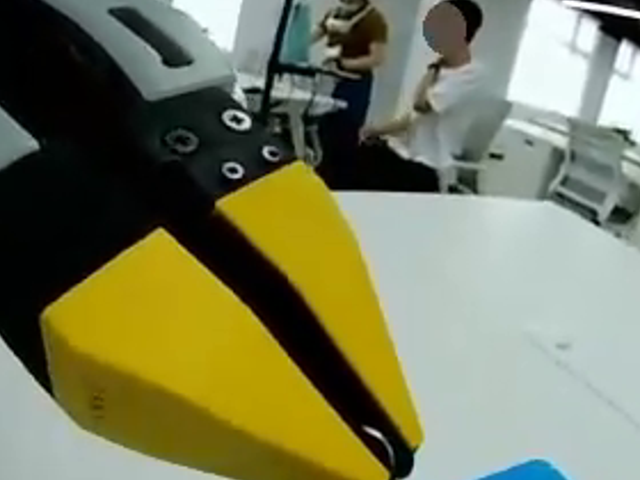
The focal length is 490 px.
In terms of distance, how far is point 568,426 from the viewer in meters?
0.336

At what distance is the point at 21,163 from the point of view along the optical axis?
57 millimetres

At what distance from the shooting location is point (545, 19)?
4173 millimetres

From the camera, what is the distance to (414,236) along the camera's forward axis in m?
0.677

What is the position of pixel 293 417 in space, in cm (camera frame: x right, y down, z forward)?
(-0.4, 2.1, 5.5)

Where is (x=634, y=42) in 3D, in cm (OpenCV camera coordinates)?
(351.5, -252.0, 448.8)

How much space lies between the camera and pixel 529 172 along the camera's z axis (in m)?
2.765

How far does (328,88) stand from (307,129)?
0.216 m

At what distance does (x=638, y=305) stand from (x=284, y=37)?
61.04 inches

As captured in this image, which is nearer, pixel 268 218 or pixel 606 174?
pixel 268 218

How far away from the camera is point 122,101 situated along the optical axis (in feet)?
0.240

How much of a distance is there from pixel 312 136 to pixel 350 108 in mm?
261

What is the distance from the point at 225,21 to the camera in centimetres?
376.3

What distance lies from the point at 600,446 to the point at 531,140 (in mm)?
2787

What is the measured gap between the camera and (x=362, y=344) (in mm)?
65

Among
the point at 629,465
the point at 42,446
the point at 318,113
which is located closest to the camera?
the point at 42,446

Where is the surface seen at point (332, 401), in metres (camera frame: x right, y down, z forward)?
(0.001, 0.023, 0.065)

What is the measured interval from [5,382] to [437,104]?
6.007ft

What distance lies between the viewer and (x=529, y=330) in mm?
477

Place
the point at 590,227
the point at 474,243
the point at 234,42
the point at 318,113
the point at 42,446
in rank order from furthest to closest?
the point at 234,42
the point at 318,113
the point at 590,227
the point at 474,243
the point at 42,446

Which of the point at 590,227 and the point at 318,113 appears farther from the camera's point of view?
the point at 318,113

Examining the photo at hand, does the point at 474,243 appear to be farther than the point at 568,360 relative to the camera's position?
Yes

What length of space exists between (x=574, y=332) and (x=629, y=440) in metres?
0.179
